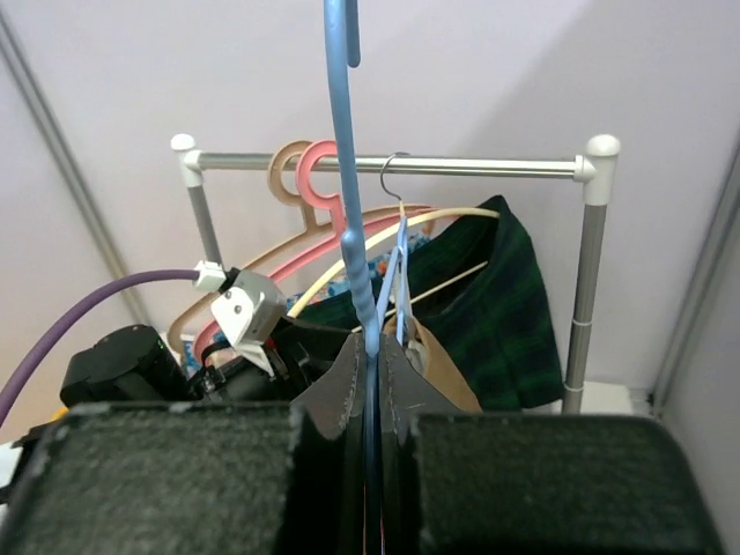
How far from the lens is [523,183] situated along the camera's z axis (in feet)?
2.363

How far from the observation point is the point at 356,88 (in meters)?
0.697

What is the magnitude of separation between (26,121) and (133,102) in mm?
236

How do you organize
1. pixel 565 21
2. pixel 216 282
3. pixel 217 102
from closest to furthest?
pixel 216 282
pixel 565 21
pixel 217 102

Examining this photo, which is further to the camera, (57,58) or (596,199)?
(57,58)

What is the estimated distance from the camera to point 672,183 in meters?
0.659

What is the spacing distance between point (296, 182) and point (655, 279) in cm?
63.3

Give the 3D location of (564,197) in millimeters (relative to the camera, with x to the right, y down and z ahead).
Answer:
(303, -139, 716)

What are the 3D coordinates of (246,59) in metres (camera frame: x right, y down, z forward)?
(-0.204, -0.359, 0.713)

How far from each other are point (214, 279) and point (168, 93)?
0.627m

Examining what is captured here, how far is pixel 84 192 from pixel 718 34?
3.744 ft

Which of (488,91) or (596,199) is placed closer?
(596,199)

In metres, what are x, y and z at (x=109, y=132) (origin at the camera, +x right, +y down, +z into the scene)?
(-0.519, -0.297, 0.870)

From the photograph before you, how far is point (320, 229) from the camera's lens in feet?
1.854

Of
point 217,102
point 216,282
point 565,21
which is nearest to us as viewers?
point 216,282

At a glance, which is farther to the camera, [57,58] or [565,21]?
[57,58]

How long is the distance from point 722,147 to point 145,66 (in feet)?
2.990

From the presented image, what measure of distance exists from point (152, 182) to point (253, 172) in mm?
243

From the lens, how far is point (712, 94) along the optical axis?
0.582 m

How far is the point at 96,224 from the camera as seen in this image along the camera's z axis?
1006mm

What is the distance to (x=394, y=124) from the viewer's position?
0.717 m

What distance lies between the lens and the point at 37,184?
0.890m

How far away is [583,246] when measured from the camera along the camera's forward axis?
0.458m
